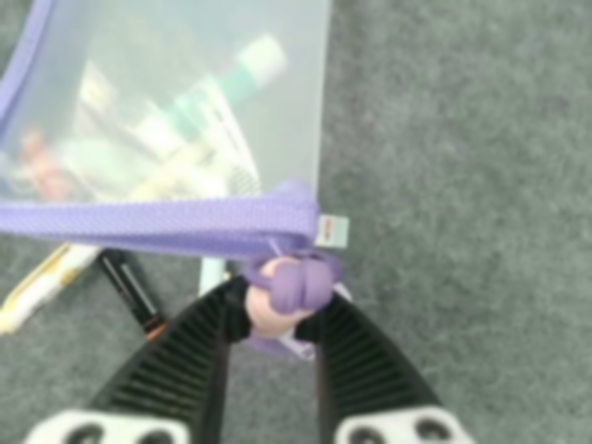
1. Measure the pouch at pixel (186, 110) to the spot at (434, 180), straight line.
Approximately 5.4 in.
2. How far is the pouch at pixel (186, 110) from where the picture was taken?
Approximately 7.7 in.
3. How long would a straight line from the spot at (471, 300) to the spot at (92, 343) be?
Approximately 7.7 in.
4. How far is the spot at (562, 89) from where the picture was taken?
Approximately 10.0 in.
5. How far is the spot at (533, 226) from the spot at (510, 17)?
Approximately 5.0 in.
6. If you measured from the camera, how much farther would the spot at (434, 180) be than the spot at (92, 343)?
Approximately 1.6 in.
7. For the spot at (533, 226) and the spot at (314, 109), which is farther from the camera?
The spot at (533, 226).
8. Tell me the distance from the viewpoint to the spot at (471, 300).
Approximately 9.1 in.
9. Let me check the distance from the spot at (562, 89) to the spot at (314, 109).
Approximately 6.3 in.
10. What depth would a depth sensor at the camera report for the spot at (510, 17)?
Approximately 9.9 in.
